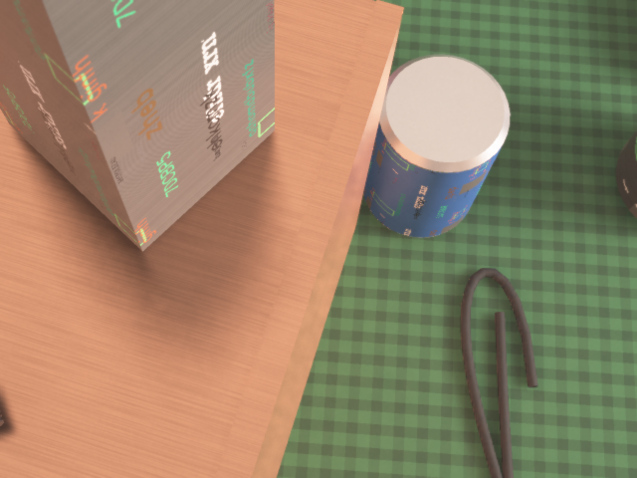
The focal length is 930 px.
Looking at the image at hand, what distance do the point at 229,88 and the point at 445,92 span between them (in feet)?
0.81

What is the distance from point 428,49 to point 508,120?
15.7 centimetres

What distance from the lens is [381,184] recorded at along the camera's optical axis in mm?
560

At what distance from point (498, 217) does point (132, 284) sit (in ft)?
1.11

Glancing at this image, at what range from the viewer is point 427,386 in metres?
0.57

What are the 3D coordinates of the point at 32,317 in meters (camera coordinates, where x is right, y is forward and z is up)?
(-0.101, 0.327, -0.027)

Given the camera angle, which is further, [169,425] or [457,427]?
[457,427]

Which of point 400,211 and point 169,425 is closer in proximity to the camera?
point 169,425

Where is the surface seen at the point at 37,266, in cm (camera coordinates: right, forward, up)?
(-10.1, 33.4, -1.0)

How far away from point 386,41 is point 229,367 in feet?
0.48

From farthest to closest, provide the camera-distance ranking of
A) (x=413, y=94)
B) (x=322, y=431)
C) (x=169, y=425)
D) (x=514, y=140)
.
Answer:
1. (x=514, y=140)
2. (x=322, y=431)
3. (x=413, y=94)
4. (x=169, y=425)

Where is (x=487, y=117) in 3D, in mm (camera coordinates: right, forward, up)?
(93, 515, 67)

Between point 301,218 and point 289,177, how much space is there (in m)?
0.02

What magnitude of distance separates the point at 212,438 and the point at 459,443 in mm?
279

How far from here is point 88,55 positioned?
220 mm

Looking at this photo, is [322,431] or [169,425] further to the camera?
[322,431]

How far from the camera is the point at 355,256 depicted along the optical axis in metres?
0.60

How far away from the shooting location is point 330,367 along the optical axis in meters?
0.57

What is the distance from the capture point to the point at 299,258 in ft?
1.11

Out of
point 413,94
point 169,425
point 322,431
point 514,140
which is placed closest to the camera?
point 169,425

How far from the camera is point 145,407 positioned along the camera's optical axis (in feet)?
1.04

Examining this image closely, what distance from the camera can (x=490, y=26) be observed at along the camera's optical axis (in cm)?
66.5

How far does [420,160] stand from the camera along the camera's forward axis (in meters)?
0.51
